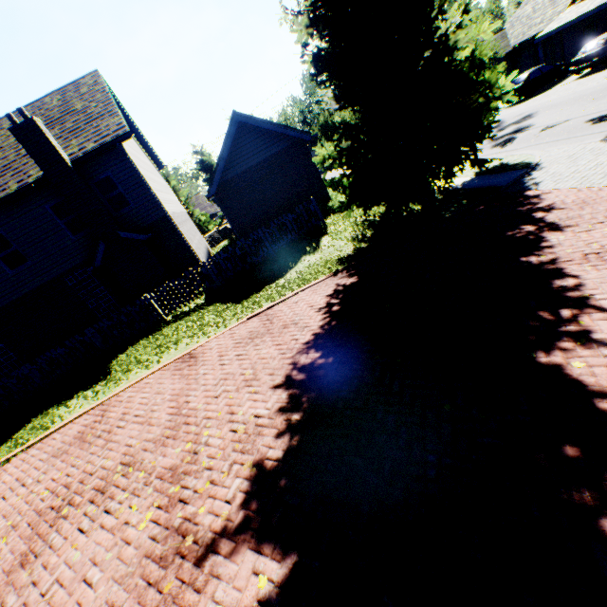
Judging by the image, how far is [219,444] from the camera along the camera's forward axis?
493 cm

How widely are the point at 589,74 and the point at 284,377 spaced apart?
94.8ft

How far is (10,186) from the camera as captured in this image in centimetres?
1252

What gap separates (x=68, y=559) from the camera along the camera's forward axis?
14.0ft

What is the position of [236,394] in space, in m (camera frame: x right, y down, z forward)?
(-1.32, 1.78, 5.98)

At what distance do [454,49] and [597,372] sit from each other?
30.3 feet

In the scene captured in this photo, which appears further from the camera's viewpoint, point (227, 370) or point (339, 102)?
point (339, 102)

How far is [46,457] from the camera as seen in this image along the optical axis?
285 inches

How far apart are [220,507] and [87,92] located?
19698 millimetres

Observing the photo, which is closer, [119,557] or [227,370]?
[119,557]

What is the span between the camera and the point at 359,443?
153 inches

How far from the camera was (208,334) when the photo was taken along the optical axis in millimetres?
9641

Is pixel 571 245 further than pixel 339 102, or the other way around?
pixel 339 102

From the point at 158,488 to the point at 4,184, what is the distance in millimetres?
15202

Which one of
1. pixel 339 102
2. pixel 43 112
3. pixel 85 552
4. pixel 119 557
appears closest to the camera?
pixel 119 557

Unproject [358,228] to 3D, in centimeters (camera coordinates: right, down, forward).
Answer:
(224, -310, 1249)

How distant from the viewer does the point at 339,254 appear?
1161cm

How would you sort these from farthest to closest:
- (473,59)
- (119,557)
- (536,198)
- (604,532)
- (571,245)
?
(536,198) → (473,59) → (571,245) → (119,557) → (604,532)

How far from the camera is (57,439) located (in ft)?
25.7

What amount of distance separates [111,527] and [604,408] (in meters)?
6.41

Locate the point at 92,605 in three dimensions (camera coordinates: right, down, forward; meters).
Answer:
(-2.44, 3.50, 3.51)

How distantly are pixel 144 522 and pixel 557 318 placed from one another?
661cm

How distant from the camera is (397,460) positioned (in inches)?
138
